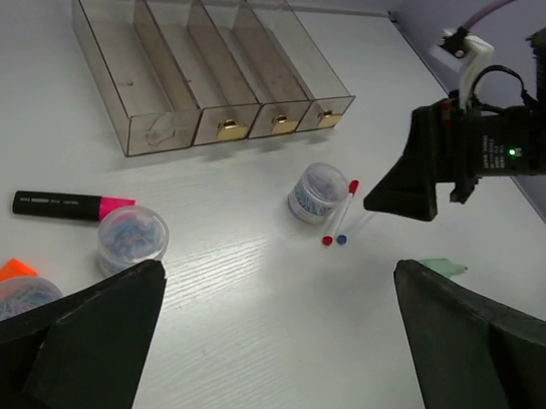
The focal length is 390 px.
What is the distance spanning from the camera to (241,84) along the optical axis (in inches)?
20.23

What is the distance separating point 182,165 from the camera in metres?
0.474

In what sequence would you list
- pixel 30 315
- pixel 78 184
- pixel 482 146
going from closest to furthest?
pixel 30 315 → pixel 482 146 → pixel 78 184

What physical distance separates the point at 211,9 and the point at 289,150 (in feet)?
0.803

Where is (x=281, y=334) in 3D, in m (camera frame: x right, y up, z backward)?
(0.009, -0.136, -0.405)

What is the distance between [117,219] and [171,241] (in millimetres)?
73

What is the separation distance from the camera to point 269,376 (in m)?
0.378

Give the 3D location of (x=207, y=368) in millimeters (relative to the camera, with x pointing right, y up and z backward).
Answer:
(-61, -154, -362)

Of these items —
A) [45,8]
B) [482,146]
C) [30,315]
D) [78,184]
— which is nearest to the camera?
[30,315]

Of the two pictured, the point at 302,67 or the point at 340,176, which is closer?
the point at 340,176

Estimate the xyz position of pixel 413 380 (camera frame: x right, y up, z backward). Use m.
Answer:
(0.160, -0.202, -0.430)

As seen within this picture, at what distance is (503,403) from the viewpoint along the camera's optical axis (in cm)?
7.0

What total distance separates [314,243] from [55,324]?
1.346ft

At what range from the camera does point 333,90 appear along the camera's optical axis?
0.584 metres

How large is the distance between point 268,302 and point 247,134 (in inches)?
8.88

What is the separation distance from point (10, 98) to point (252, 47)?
13.61 inches

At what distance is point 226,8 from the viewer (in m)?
0.617

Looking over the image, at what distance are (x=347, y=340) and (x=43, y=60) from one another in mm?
480

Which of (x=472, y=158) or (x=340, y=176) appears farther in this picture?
(x=340, y=176)

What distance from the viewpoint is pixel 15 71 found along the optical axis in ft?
1.507

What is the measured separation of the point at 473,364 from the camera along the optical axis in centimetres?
8.3

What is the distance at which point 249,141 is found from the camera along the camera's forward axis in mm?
533

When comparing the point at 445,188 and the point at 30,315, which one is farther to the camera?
the point at 445,188
